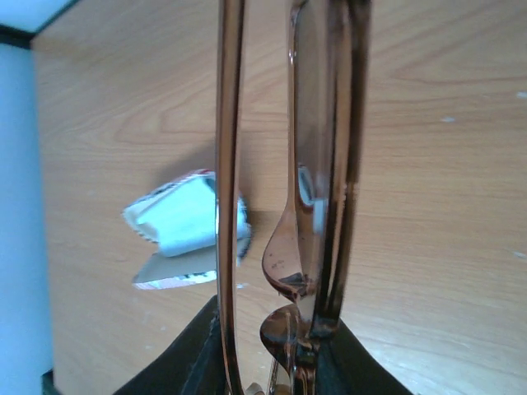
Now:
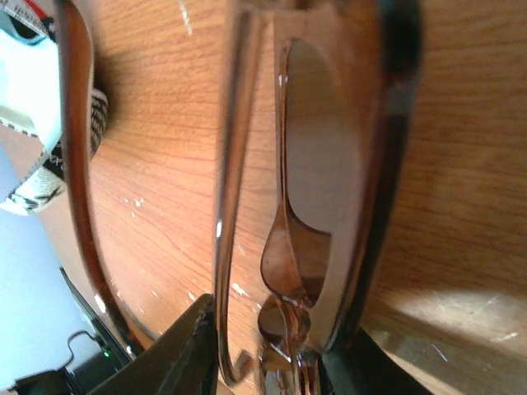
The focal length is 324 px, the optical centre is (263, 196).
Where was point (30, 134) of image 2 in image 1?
[153, 241]
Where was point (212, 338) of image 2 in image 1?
on the gripper
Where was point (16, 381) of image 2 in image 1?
out of view
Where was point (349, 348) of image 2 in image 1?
on the gripper
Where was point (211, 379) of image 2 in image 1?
on the gripper
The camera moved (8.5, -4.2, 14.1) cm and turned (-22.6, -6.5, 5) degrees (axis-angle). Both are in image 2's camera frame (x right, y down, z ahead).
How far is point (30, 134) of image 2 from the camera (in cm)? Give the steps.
Match in image 1: (153, 241)
Lens distortion: small
Without the rotation = (153, 241) rotated by (22.6, 6.5, -5) degrees = (190, 120)
Disparity in x = 190 - 30 = 160 px
Pixels from centre = 190 - 263 = -73 px
Depth = (focal length × move right - pixels from centre × move ahead) / disparity = (324 × 8.5 - (-73) × 14.1) / 160 = (2754 - (-1029.3)) / 160 = 3783.3 / 160 = 23.6 cm
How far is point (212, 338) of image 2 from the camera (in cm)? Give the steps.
Match in image 1: it moves with the camera, so can't triangulate
Depth by eye ≈ 8.6 cm
